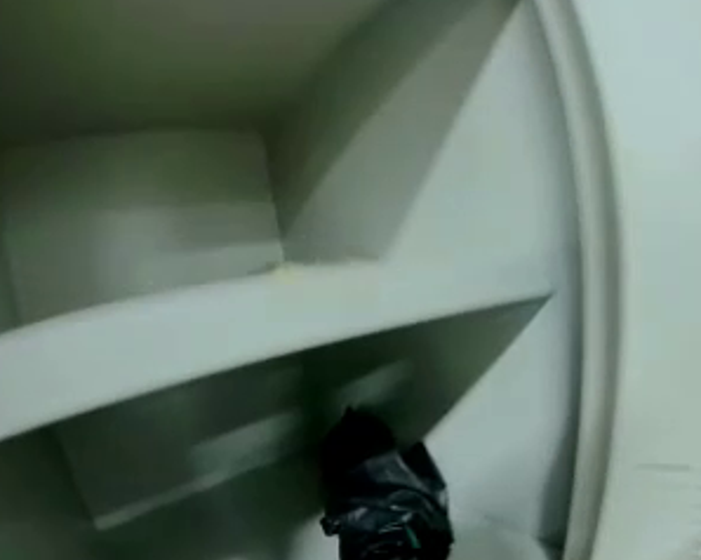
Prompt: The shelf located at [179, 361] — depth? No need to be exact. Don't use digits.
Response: Three inches

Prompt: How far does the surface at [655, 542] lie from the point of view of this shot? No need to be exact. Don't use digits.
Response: Five inches

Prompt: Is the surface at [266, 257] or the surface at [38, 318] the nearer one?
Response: The surface at [38, 318]

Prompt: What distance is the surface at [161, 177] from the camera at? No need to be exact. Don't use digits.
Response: Fifteen inches

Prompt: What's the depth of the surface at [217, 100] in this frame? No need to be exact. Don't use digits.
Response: Fourteen inches

